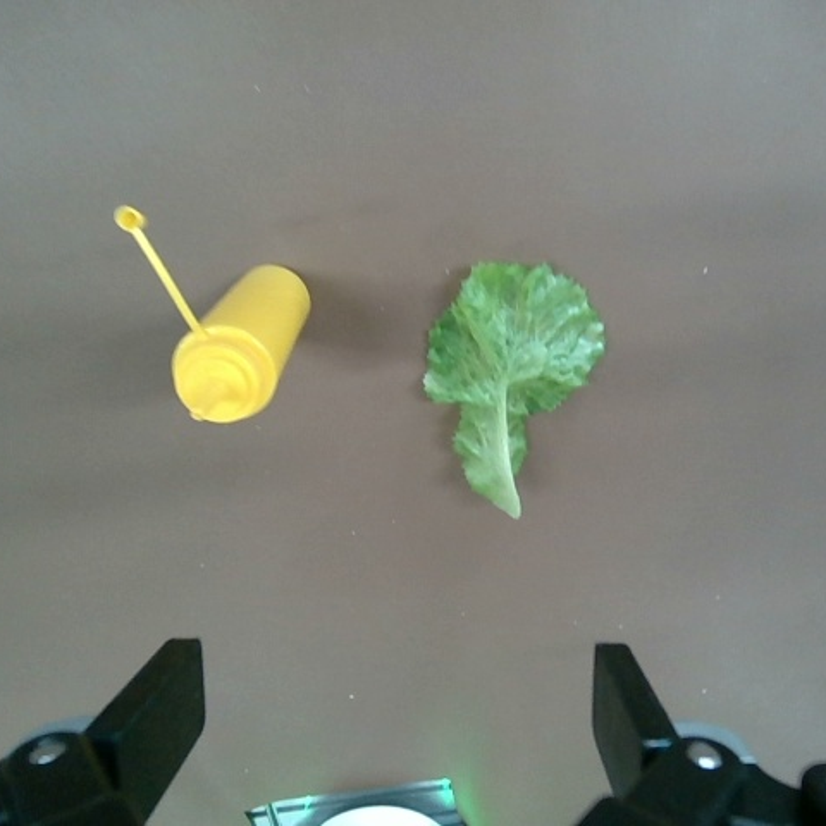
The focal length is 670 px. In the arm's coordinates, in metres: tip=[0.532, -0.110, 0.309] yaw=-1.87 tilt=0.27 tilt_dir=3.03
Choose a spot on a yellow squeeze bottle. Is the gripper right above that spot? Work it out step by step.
Yellow squeeze bottle: pixel (231, 360)
Going straight down, the gripper lands at: (402, 334)
Gap right in the image ≈ -0.076 m
Gap up in the image ≈ 0.029 m (as if seen from straight overhead; perspective puts the point's pixel below the landing spot)
Image right, in the arm's axes = (cos(yaw), sin(yaw)) = (cos(-1.87), sin(-1.87)) = (-0.295, -0.956)
Image up, in the arm's axes = (-sin(yaw), cos(yaw)) = (0.956, -0.295)
Move = gap right * image right + gap up * image up = -0.076 * (-0.295, -0.956) + 0.029 * (0.956, -0.295) = (0.050, 0.064) m
New position = tip + move = (0.532, -0.110) + (0.050, 0.064) = (0.582, -0.046) m
Length of the move = sqrt(0.050^2 + 0.064^2) = 0.081 m
Lined up (within 0.02 m)? 0.081 >= 0.02, so no
